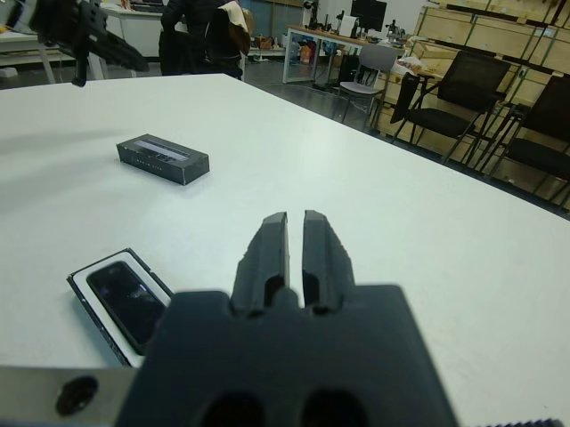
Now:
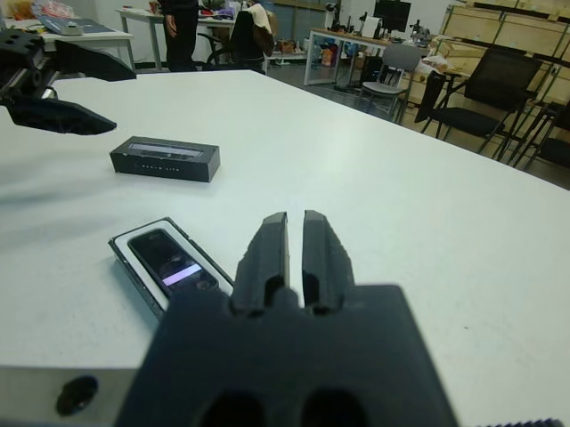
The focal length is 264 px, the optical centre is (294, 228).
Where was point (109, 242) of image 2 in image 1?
[68, 278]
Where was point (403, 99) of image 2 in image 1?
[379, 99]
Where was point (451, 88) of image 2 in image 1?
[425, 89]
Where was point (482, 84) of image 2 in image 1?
[454, 86]
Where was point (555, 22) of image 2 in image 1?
[523, 25]
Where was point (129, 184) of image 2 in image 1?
[92, 208]
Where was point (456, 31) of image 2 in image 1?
[430, 32]
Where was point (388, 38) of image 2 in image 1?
[365, 38]
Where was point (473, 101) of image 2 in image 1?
[446, 102]
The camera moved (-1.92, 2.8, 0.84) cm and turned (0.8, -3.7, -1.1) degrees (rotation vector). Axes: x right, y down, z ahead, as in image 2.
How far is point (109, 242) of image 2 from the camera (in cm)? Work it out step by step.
Same point in image 1: (68, 278)
Lens distortion: small
Without the rotation = (68, 278) rotated by (-0.8, 3.7, 1.1) degrees = (95, 275)
Disparity in y = 275 - 242 = 33 px
Pixels from centre = 275 - 228 = 47 px
Depth = (focal length · move down - pixels from centre · move ahead) / disparity = (264 · 2.8 - 47 · 0.84) / 33 = (739.2 - 39.48) / 33 = 699.72 / 33 = 21.2 cm
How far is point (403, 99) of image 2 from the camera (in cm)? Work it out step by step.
Same point in image 1: (379, 99)
Lens distortion: small
Without the rotation = (379, 99) rotated by (-0.8, 3.7, 1.1) degrees = (400, 102)
Disparity in x = 400 - 403 = -3 px, too small to triangulate
Estimated depth ≈ 259.7 cm
